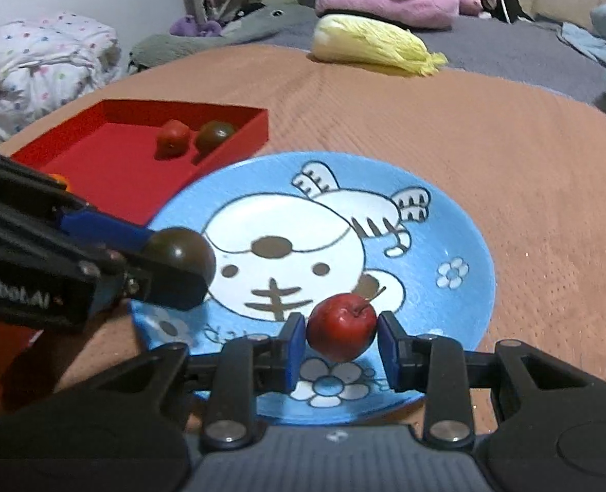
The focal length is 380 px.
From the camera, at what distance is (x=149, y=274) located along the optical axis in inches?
5.45

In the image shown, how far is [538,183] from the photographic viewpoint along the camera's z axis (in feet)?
0.938

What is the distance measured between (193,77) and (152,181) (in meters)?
0.288

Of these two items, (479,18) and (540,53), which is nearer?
(540,53)

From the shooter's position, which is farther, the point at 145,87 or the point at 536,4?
the point at 536,4

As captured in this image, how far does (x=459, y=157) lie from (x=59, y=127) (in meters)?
0.428

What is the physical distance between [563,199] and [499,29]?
3.023ft

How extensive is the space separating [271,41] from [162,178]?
494 mm

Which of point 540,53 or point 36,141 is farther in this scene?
point 540,53

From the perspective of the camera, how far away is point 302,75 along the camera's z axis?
49.9cm

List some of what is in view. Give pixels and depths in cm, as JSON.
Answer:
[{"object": "stem", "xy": [382, 289], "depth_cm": 21.9}]

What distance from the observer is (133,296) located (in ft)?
0.434

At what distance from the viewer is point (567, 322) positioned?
0.182 meters

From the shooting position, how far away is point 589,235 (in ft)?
0.773

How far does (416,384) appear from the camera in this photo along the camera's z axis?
0.319ft

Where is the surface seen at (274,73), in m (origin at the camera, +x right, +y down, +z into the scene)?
(-0.045, -0.251, 0.519)

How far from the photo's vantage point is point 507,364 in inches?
2.98

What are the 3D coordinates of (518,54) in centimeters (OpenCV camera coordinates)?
(46.7, -42.2, 66.5)
